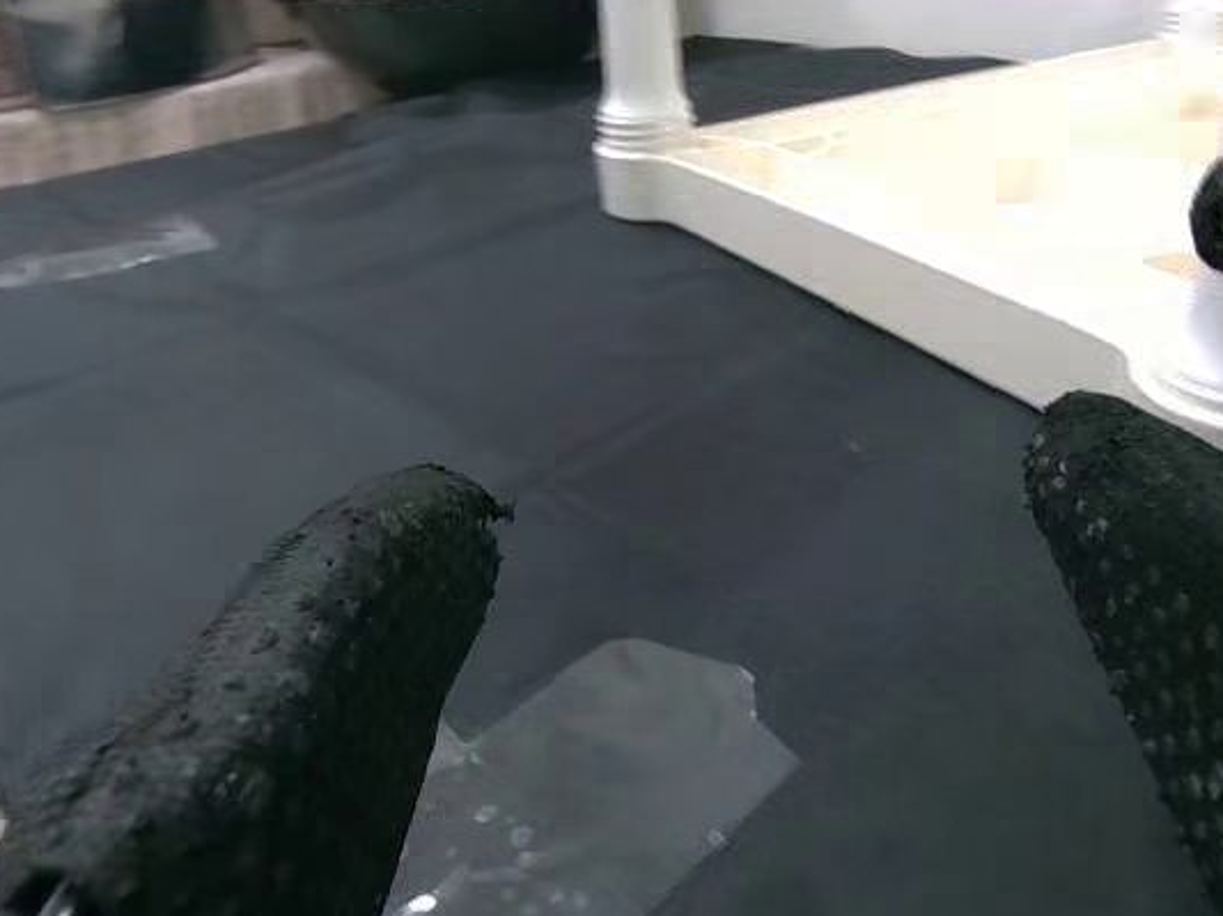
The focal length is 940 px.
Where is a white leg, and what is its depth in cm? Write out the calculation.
Position in the image: (643, 115)
Edge pixels: (601, 42), (677, 41)
Span in the image = √((677 - 601)² + (42 - 41)²) = 76 px
Actual span ≈ 3.5 cm
Distance = focal length × actual span / span in the image = 940 × 3.5 / 76 = 43.3 cm
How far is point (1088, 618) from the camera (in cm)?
8.5
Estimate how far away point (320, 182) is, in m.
0.52
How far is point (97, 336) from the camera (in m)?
0.35
